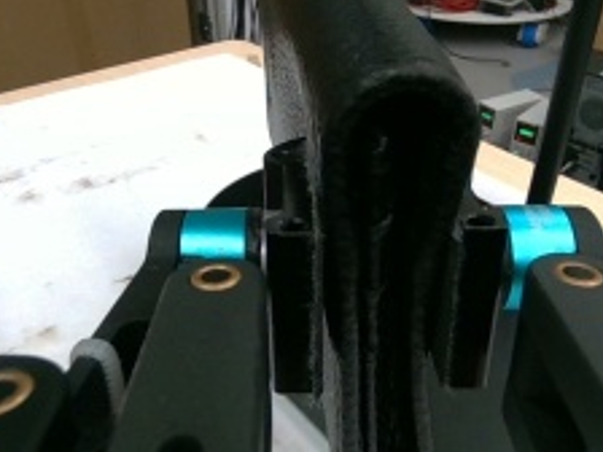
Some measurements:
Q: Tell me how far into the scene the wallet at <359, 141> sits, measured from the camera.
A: About 8 centimetres.
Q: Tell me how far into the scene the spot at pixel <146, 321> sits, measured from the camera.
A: About 8 centimetres.
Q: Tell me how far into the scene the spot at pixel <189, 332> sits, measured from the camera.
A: About 6 centimetres.
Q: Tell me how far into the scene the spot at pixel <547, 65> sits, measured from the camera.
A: About 243 centimetres.
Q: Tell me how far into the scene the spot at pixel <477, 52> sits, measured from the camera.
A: About 257 centimetres.
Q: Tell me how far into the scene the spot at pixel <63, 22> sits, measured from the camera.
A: About 172 centimetres.
